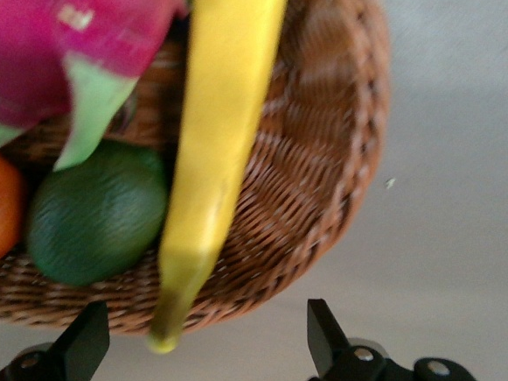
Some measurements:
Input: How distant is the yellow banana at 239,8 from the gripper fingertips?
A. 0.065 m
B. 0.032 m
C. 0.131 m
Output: C
